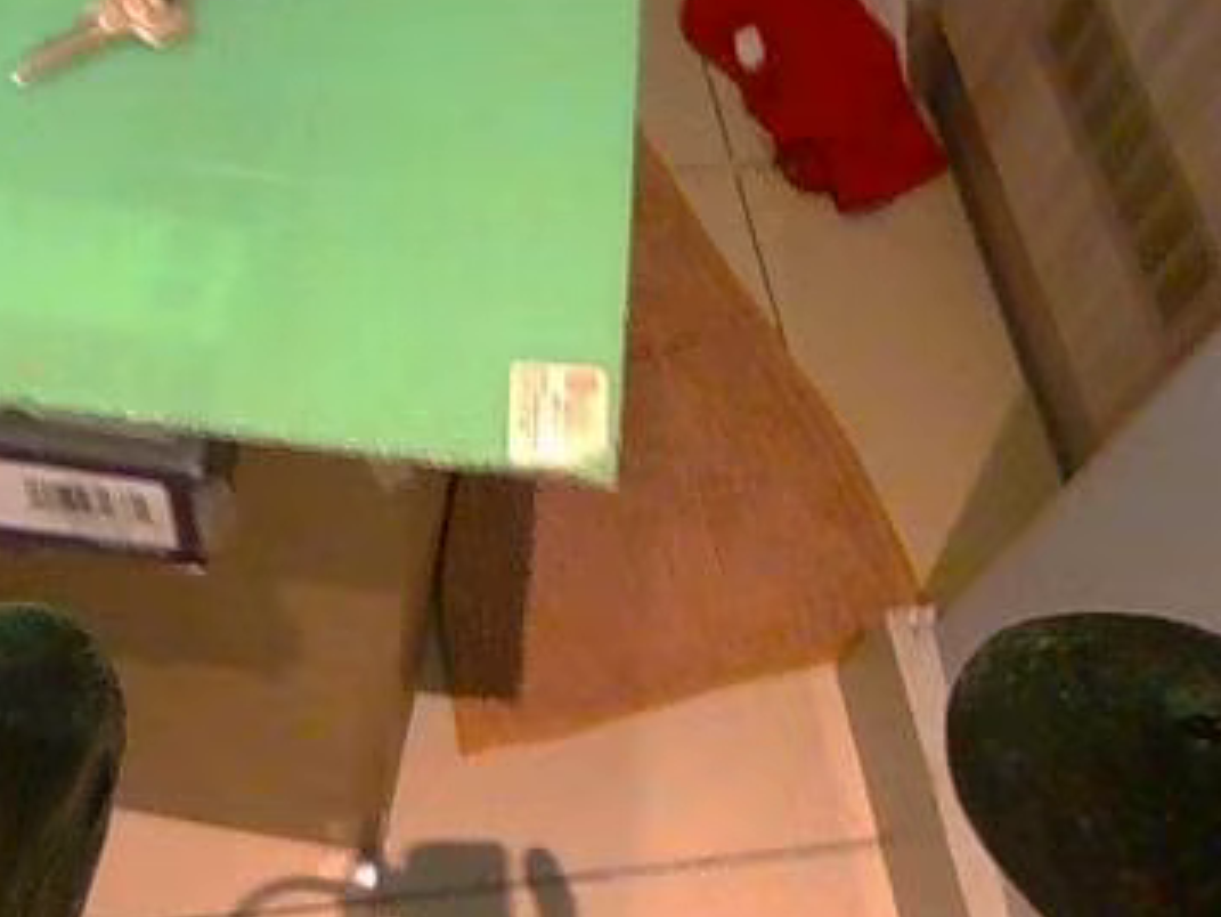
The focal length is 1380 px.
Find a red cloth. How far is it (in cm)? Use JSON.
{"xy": [832, 97], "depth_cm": 98.9}
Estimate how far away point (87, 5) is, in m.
0.376
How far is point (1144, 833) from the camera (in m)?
0.080
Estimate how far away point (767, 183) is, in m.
1.013
